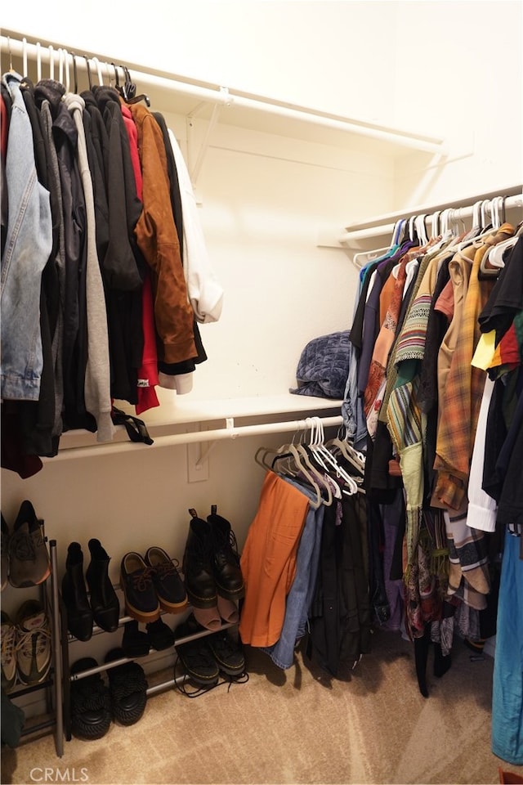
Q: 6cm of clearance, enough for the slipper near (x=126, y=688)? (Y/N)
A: N
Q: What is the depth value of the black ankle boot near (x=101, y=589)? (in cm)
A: 165.8cm
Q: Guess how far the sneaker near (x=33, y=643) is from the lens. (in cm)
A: 157.5cm
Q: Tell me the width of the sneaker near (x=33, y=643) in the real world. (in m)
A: 0.085m
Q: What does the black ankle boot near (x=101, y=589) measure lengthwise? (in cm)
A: 25.1cm
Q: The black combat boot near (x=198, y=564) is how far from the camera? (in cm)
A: 178.0cm
